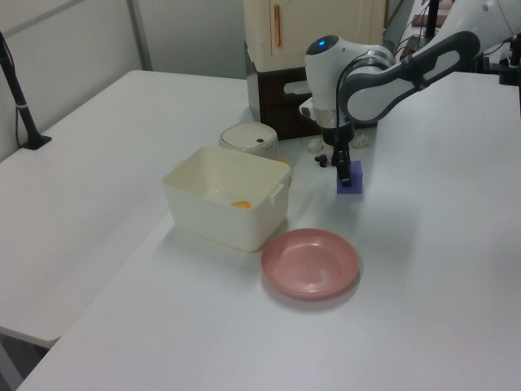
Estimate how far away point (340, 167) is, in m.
1.114
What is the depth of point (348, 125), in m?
1.089
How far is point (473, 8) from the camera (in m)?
0.833
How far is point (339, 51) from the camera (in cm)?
97.3
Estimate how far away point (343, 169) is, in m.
1.117
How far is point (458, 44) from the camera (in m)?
0.836
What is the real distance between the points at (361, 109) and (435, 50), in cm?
16.0
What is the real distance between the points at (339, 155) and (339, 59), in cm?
22.7
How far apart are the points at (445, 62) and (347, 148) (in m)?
0.331
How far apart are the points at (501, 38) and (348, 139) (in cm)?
36.4
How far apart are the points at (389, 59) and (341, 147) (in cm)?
22.1
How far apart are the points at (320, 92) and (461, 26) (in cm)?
29.3
